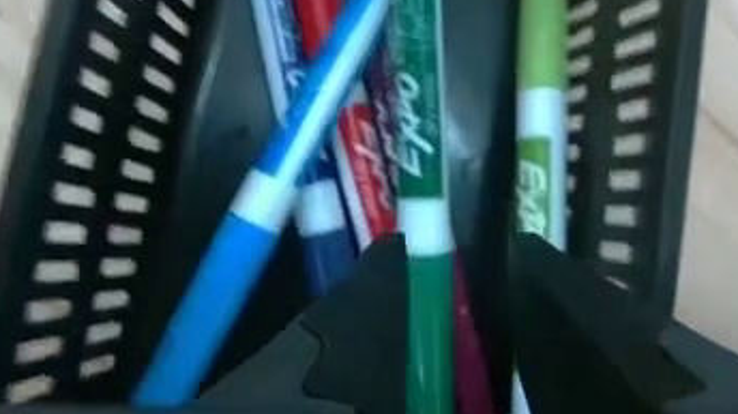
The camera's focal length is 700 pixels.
<question>which direction should the gripper slide sideways so it gets farther from the blue-capped white marker at (262, 207)?</question>
<answer>right</answer>
<question>Compared with the green marker at (415, 43), is the blue-capped white marker at (262, 207) down or up in the picture?</question>
<answer>down</answer>
<question>Left or right: which way does the blue-capped white marker at (262, 207) travel to reach the green marker at (415, 43) in this shot?</question>
<answer>right</answer>
